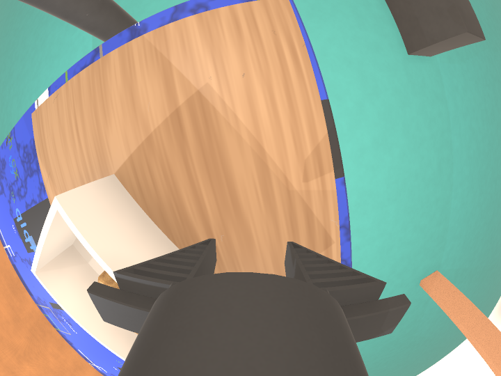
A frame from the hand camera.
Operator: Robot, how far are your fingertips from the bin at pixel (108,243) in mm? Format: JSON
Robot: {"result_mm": 75}
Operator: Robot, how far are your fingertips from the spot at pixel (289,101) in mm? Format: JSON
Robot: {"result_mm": 87}
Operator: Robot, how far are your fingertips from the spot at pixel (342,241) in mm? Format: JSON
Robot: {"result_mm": 80}
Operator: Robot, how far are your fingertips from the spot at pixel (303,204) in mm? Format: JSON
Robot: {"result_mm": 52}
